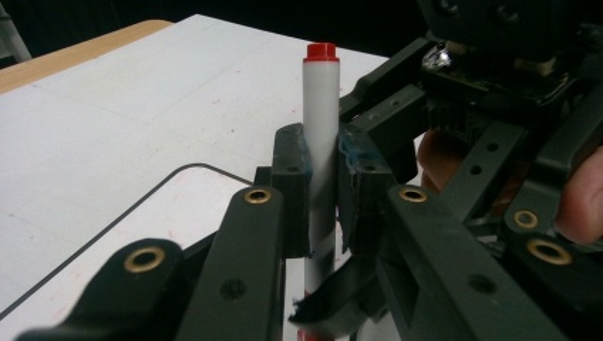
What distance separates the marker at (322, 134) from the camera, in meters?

0.099

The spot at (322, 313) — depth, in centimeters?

8.4

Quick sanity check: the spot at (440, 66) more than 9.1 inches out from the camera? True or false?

false

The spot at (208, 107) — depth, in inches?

12.3

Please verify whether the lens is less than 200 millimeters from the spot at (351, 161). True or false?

true

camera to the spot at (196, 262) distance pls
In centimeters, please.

7.0

